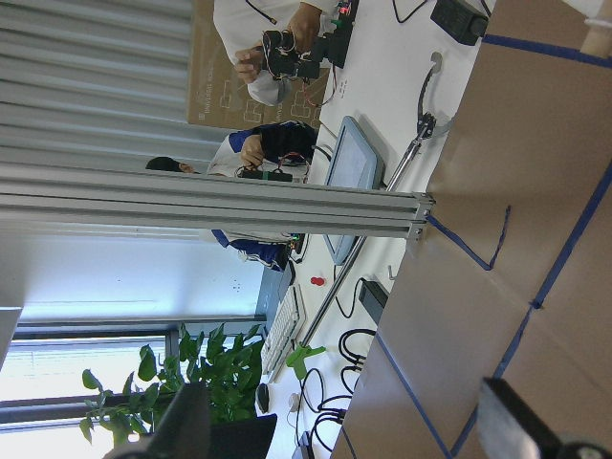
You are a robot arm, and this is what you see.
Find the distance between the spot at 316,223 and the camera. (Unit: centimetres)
approx. 58.3 centimetres
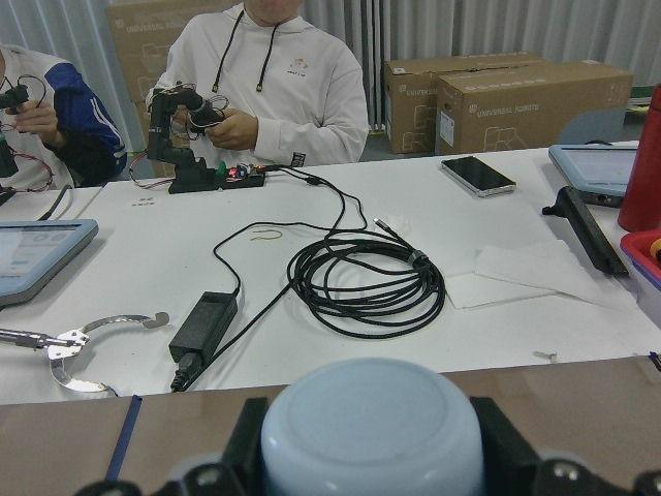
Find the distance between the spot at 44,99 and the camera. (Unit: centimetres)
approx. 126.0 centimetres
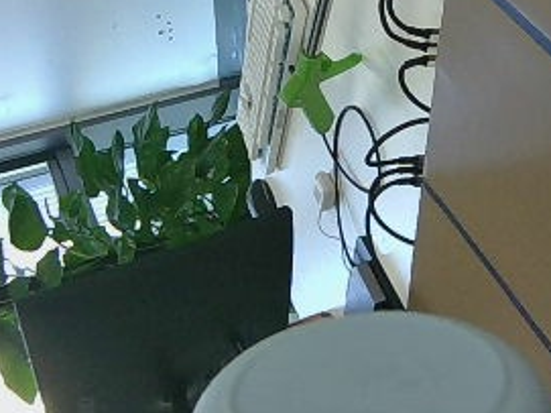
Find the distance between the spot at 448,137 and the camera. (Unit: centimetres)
approx. 80.1 centimetres
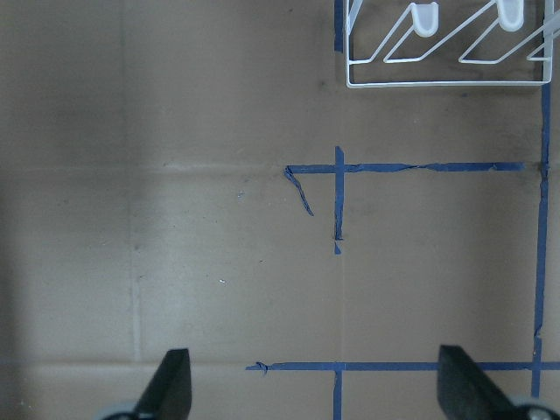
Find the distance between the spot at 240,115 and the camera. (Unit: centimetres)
approx. 47.9 centimetres
